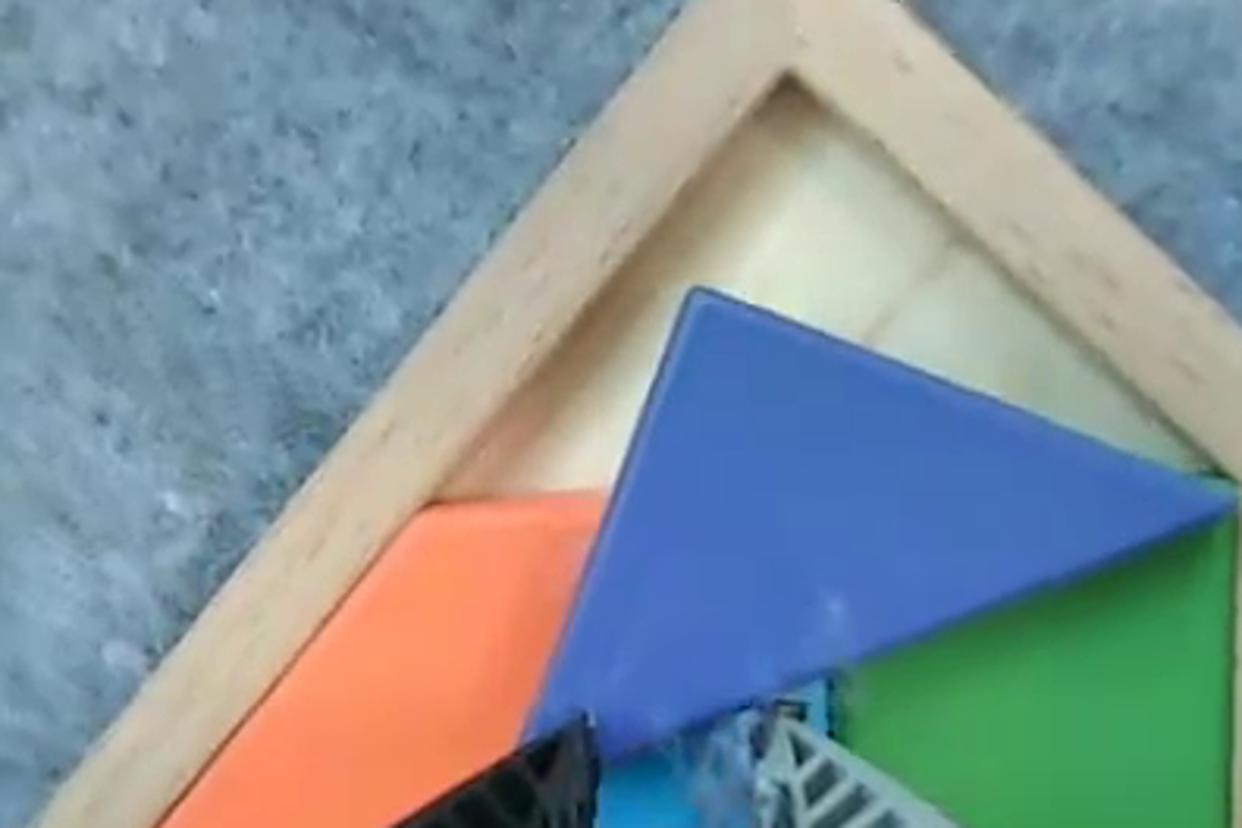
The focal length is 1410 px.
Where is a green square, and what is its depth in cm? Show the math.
Pixel: (1064, 719)
Endpoints: (838, 693), (1231, 693)
Size in pixels = 1231 - 838 = 393 px
Real size ≈ 3.5 cm
Distance = focal length · real size / size in pixels = 1410 · 3.5 / 393 = 12.6 cm
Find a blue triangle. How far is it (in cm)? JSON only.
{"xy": [820, 506], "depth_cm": 11.2}
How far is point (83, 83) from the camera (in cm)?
13.1
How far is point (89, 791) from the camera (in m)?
0.137
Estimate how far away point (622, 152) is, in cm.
12.1
